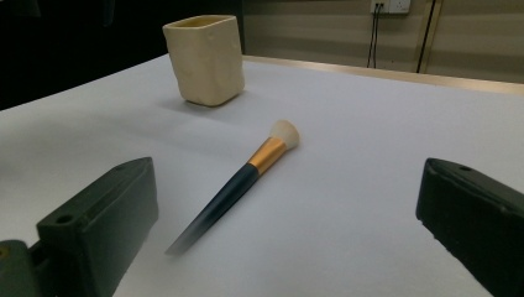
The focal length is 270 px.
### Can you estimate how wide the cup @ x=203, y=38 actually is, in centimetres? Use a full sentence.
The estimated width of the cup @ x=203, y=38 is 9.4 centimetres.

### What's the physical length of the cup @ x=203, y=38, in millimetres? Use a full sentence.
The span of the cup @ x=203, y=38 along its longest direction is 139 millimetres.

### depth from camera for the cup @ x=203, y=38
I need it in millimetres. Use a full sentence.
The camera sees the cup @ x=203, y=38 at a depth of 327 millimetres.

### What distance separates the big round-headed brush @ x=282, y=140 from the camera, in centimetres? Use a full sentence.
In camera coordinates, the big round-headed brush @ x=282, y=140 has a depth of 27.1 centimetres.

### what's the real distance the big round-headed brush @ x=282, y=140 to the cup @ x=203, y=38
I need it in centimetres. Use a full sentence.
The cup @ x=203, y=38 lies at a distance from the big round-headed brush @ x=282, y=140 of about 16.6 centimetres.

